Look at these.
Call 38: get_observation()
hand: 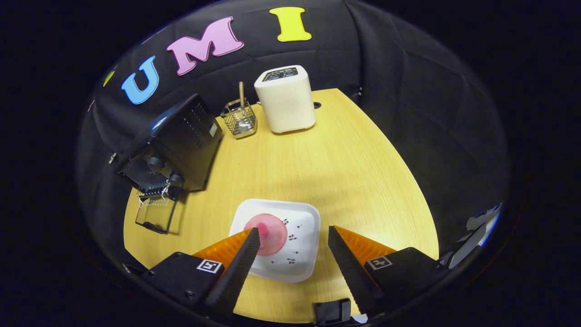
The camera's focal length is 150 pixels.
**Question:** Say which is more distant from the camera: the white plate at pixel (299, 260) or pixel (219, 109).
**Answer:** Pixel (219, 109)

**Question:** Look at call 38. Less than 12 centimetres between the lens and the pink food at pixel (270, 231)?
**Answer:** No

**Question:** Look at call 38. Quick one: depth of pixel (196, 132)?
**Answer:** 31.3 centimetres

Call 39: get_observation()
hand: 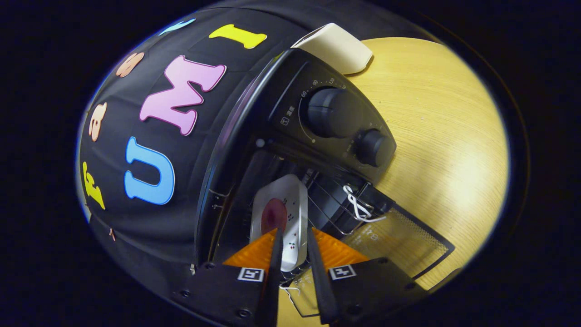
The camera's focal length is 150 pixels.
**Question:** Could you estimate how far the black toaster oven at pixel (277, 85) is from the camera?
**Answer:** 7.0 centimetres

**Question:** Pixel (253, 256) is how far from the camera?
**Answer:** 8.5 centimetres

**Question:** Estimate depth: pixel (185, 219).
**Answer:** 59.1 centimetres

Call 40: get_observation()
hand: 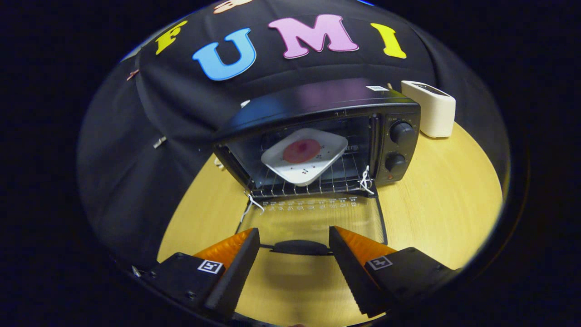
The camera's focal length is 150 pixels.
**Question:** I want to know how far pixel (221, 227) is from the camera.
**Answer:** 30.0 centimetres

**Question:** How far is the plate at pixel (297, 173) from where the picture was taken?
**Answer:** 24.9 centimetres

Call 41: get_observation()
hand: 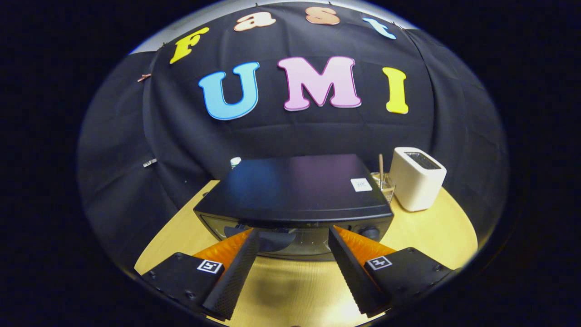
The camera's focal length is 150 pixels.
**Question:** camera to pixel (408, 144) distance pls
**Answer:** 73.2 centimetres

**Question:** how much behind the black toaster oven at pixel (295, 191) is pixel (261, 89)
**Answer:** 37.9 centimetres

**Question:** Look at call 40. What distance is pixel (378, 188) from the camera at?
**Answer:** 27.0 centimetres

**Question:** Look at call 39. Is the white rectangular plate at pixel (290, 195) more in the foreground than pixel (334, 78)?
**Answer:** No

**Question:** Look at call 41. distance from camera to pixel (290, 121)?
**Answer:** 69.9 centimetres

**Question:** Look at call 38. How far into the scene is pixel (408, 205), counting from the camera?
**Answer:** 19.9 centimetres

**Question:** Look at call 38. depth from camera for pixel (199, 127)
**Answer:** 32.4 centimetres

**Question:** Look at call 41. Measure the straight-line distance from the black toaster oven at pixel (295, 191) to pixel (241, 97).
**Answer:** 65.8 centimetres

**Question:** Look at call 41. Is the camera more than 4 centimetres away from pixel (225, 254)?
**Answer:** Yes

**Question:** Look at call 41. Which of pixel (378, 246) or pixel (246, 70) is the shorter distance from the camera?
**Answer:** Pixel (378, 246)

